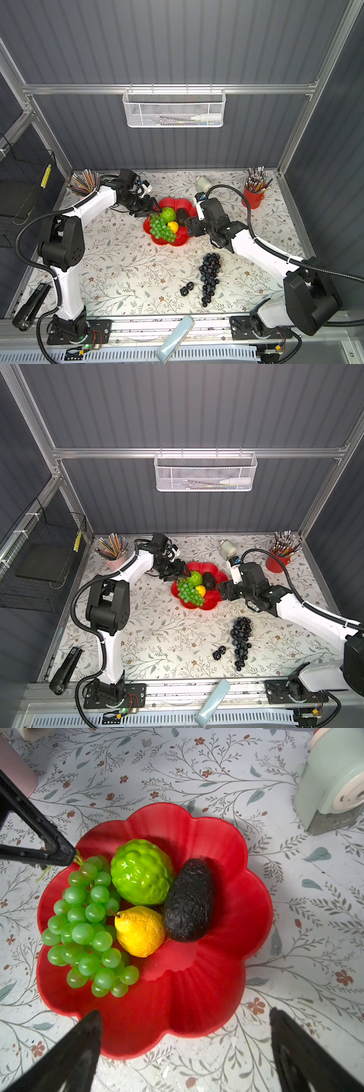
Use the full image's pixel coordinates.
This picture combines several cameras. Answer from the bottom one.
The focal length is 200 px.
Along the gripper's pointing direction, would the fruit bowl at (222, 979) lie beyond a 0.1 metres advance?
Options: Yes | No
No
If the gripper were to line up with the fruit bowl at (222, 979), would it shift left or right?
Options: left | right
right
